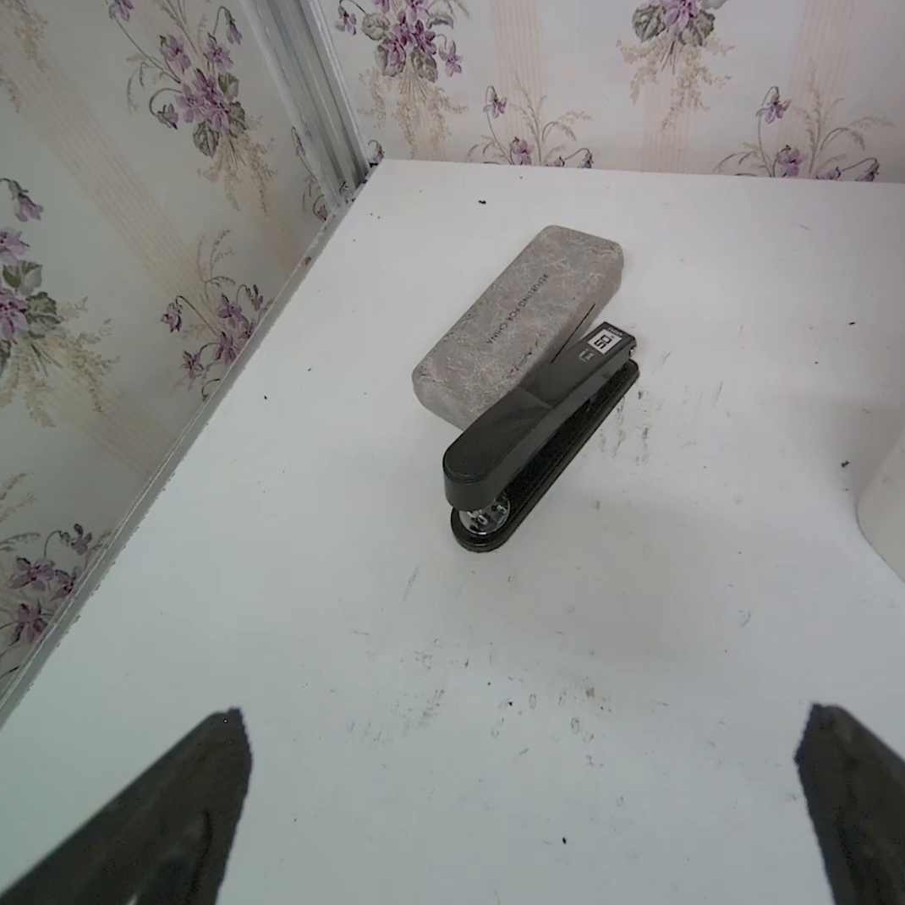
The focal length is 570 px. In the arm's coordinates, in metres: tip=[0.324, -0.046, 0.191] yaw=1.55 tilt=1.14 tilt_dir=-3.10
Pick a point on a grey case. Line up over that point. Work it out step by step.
Grey case: at (504, 313)
Where the gripper would land: (584, 834)
Offset right in the picture ≈ -0.033 m
Offset up in the picture ≈ 0.257 m
Picture right, in the arm's axes = (cos(yaw), sin(yaw)) = (cos(1.55), sin(1.55)) = (0.021, 1.000)
Picture up, in the arm's axes = (-sin(yaw), cos(yaw)) = (-1.000, 0.021)
Move = offset right × picture right + offset up × picture up = -0.033 × (0.021, 1.000) + 0.257 × (-1.000, 0.021) = (-0.258, -0.028) m
New position = tip + move = (0.324, -0.046) + (-0.258, -0.028) = (0.066, -0.074) m
Length of the move = √((-0.258)² + (-0.028)²) = 0.260 m
Lined up to begin with (within 0.02 m)? 0.260 ≥ 0.02, so no
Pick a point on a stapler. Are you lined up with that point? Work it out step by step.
Stapler: at (532, 436)
Where the gripper would land: (584, 834)
Offset right in the picture ≈ -0.014 m
Offset up in the picture ≈ 0.154 m
Picture right, in the arm's axes = (cos(yaw), sin(yaw)) = (cos(1.55), sin(1.55)) = (0.021, 1.000)
Picture up, in the arm's axes = (-sin(yaw), cos(yaw)) = (-1.000, 0.021)
Move = offset right × picture right + offset up × picture up = -0.014 × (0.021, 1.000) + 0.154 × (-1.000, 0.021) = (-0.154, -0.011) m
New position = tip + move = (0.324, -0.046) + (-0.154, -0.011) = (0.170, -0.057) m
Length of the move = √((-0.154)² + (-0.011)²) = 0.154 m
Lined up (within 0.02 m)? 0.154 ≥ 0.02, so no
